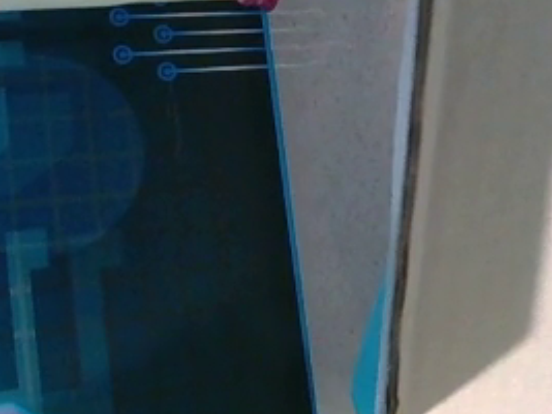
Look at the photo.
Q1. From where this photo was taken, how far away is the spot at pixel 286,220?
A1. 786 mm

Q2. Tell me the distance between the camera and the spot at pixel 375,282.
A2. 509 mm

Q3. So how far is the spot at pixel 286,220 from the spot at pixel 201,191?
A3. 85 mm

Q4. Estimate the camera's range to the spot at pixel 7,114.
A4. 748 mm

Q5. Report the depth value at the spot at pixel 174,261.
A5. 761 mm

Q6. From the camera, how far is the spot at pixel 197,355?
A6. 756 mm

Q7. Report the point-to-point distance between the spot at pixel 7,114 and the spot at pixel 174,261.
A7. 196 mm

